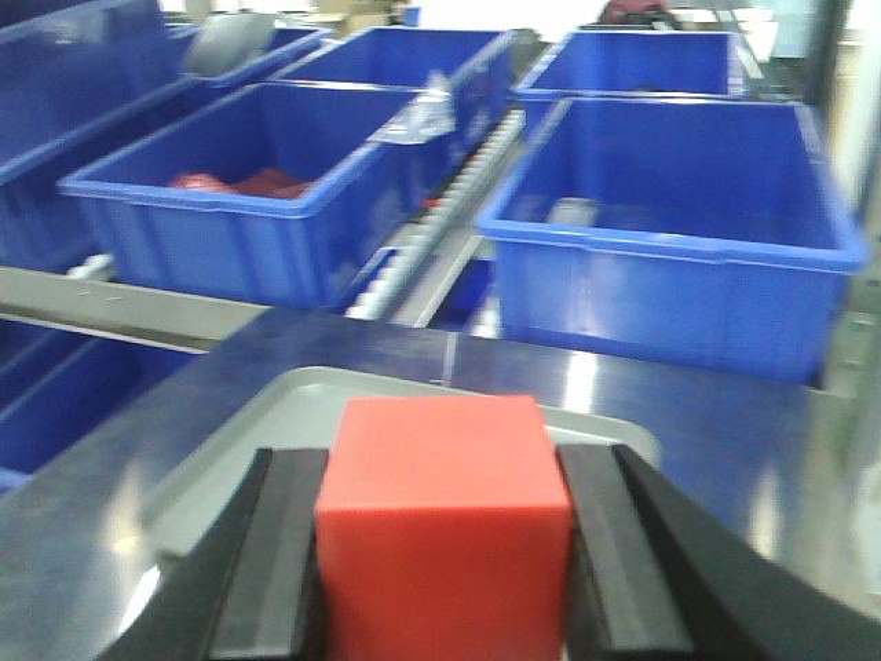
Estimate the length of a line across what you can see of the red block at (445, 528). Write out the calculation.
Physical size ≈ 3.5 cm
Opposite edges: (315, 528), (573, 528)
Size in pixels = 573 - 315 = 258 px
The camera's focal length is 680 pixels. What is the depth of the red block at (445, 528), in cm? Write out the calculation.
Distance = focal length · physical size / size in pixels = 680 · 3.5 / 258 = 9.2 cm
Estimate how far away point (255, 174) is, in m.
1.212
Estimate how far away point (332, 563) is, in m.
0.092
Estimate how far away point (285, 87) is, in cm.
119.2
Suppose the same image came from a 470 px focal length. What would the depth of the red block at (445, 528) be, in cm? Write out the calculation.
Distance = focal length · physical size / size in pixels = 470 · 3.5 / 258 = 6.4 cm
